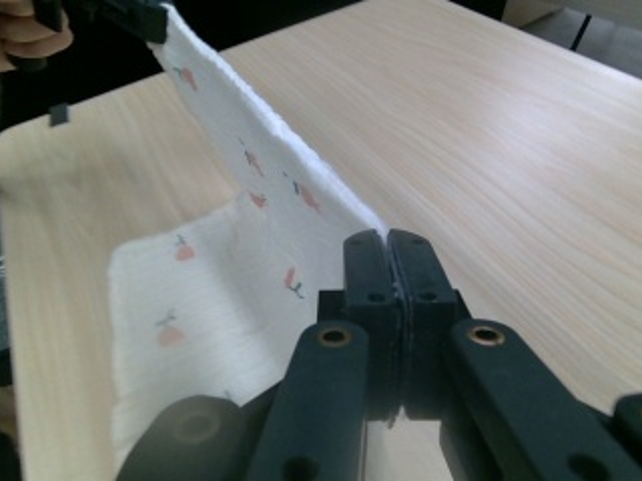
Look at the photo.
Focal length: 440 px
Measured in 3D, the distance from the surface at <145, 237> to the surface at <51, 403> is 5.4 inches.
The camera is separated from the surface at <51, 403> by 11.1 inches.
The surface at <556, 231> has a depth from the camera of 12.2 inches.
